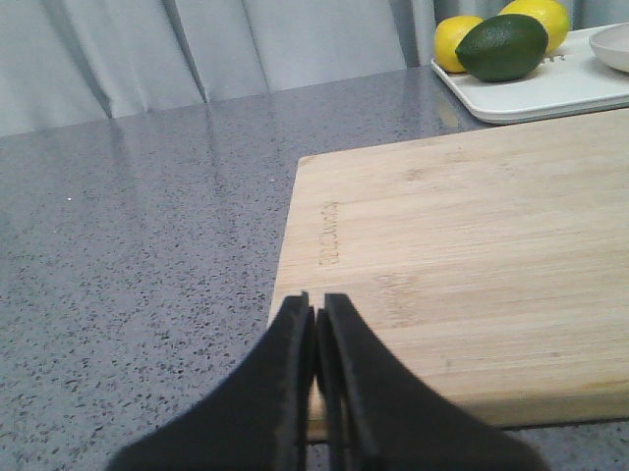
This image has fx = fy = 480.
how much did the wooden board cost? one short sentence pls I can't tell the board's price from a photo.
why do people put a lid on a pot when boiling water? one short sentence A lid traps heat so the water boils faster.
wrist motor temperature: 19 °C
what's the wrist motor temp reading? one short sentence The wrist motor temperature reads 19 °C.
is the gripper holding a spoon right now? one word No
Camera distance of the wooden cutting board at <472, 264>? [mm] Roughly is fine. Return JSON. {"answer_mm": 216}
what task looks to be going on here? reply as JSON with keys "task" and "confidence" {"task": "unclear, possibly kitchen or food handling", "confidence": "low"}
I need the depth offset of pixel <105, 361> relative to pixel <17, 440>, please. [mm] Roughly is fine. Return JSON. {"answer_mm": 32}
